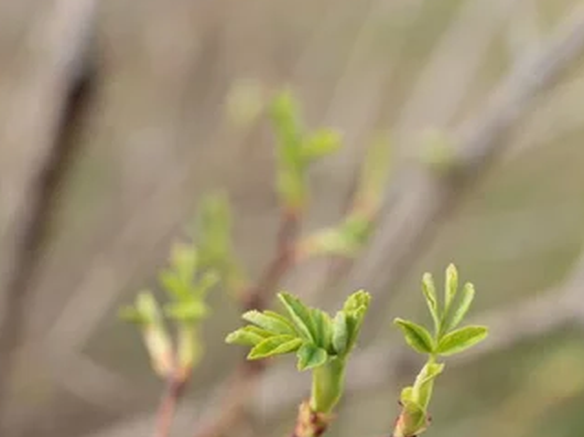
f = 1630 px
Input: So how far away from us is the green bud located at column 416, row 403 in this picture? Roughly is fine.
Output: 10 in.
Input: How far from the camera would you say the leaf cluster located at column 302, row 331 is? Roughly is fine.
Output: 10 in.
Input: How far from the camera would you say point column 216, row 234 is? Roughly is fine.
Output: 15 in.
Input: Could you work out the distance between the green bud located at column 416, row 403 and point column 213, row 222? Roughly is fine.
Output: 5 in.
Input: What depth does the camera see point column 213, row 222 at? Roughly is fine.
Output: 15 in.
